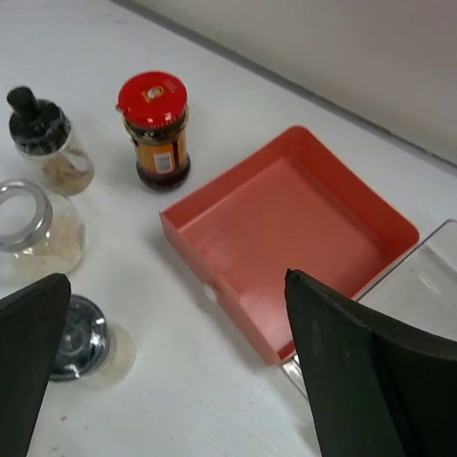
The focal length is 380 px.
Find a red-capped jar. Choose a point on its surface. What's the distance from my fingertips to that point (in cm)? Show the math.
Where the fingertips would meet: at (176, 280), depth ~ 14.9 cm
Red-capped jar: at (155, 129), depth ~ 34.7 cm
Ahead = object depth - fingertip depth = 34.7 - 14.9 = 19.8 cm
Right of the fingertips ~ -2.6 cm
Down from the fingertips ~ -11.3 cm
Distance = sqrt(ahead**2 + right**2 + down**2) = sqrt(19.8**2 + (-2.6)**2 + (-11.3)**2) = 22.9 cm
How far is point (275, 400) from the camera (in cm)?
36.8
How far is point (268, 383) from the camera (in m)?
0.375
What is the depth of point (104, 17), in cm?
59.0
